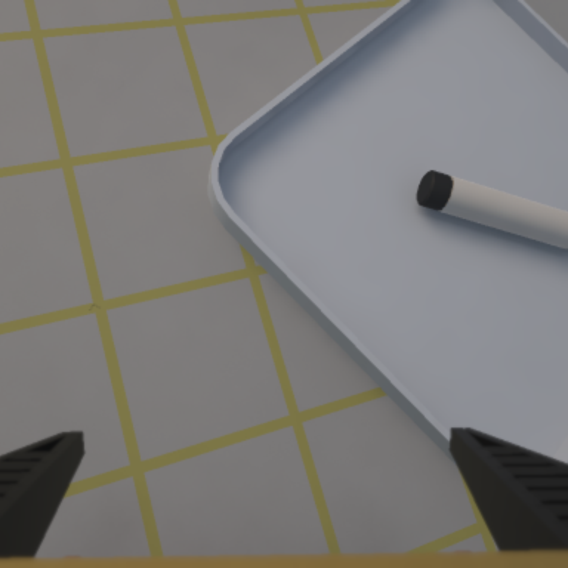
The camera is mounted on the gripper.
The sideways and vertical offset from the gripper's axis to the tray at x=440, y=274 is 7.4 centimeters right and 0.5 centimeters up.
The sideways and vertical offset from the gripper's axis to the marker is 10.2 centimeters right and 3.1 centimeters up.
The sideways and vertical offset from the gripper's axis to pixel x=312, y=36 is 2.2 centimeters right and 11.0 centimeters up.
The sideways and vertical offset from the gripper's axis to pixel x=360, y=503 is 3.4 centimeters right and 7.3 centimeters down.
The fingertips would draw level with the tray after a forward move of 13.4 centimeters.
